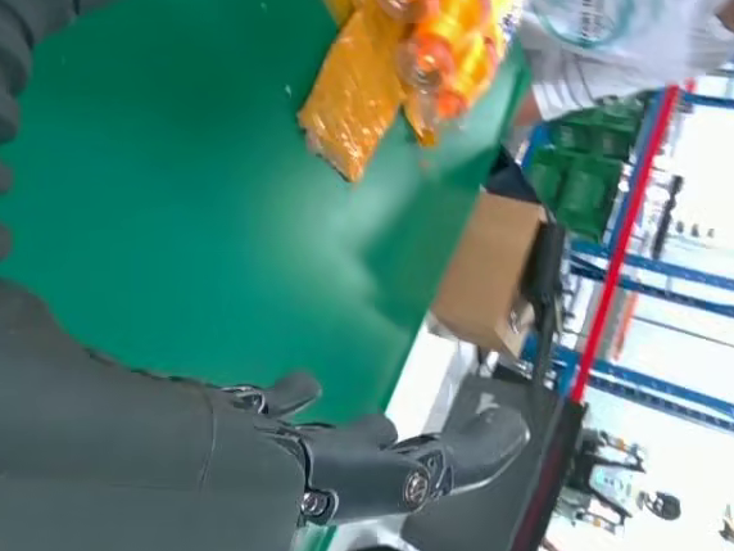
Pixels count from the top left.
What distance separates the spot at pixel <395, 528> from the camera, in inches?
approx. 39.9 inches

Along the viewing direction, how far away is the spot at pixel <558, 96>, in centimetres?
approx. 99.0 centimetres

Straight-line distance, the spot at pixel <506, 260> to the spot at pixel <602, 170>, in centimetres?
approx. 200.3 centimetres

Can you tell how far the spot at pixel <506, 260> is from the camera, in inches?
approx. 32.4 inches

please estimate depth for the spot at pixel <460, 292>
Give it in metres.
approx. 0.839 metres

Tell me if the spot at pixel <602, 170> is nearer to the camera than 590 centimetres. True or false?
true

